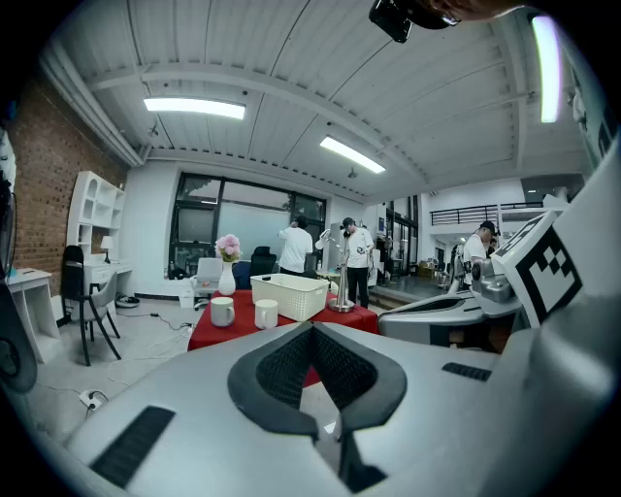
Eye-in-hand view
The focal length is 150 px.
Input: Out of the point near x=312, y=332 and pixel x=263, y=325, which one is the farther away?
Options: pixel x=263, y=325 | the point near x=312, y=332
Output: pixel x=263, y=325
